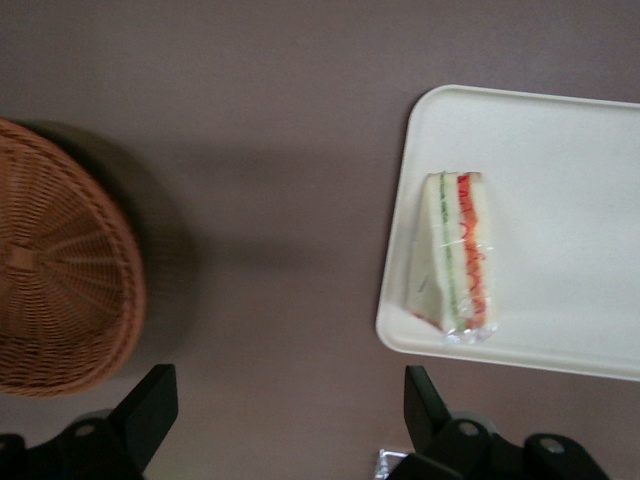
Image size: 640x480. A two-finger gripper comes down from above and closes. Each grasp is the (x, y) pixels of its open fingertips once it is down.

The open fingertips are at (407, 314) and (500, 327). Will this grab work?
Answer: Yes

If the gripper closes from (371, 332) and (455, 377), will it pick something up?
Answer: No

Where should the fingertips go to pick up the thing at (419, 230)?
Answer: [[406, 303], [506, 317]]

